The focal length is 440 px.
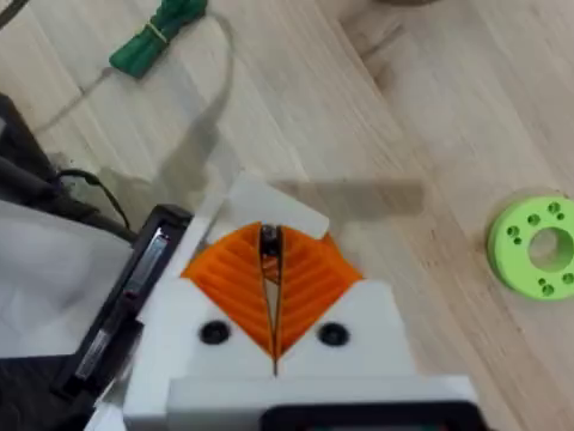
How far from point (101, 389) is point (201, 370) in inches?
4.57

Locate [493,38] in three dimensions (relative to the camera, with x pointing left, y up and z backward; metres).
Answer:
(-0.179, 0.154, -0.388)

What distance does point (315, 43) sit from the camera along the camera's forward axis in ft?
1.26

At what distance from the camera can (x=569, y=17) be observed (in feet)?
1.27

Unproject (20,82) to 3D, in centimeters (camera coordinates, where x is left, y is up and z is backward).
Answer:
(24.3, 12.2, -38.3)

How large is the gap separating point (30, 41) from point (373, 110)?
31.6 centimetres

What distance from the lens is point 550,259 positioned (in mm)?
397

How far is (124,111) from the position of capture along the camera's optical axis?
38.6 cm

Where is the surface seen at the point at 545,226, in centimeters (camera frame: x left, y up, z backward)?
(-21.5, -0.9, -37.7)

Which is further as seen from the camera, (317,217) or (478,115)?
(478,115)

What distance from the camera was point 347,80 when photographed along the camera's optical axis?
0.39 meters

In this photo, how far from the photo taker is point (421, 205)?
395mm

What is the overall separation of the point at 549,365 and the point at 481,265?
4.32 inches

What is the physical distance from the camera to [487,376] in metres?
0.41

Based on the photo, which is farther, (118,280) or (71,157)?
(71,157)

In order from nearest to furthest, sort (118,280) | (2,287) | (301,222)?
(2,287) < (118,280) < (301,222)

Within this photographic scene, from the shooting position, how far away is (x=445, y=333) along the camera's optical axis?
40.3cm

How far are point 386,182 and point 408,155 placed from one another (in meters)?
0.03

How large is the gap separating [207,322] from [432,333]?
31.4 centimetres

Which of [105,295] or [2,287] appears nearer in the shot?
[2,287]

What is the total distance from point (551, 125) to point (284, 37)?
246mm

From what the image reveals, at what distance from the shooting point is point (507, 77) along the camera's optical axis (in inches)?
15.35

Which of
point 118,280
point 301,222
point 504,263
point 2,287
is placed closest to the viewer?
point 2,287
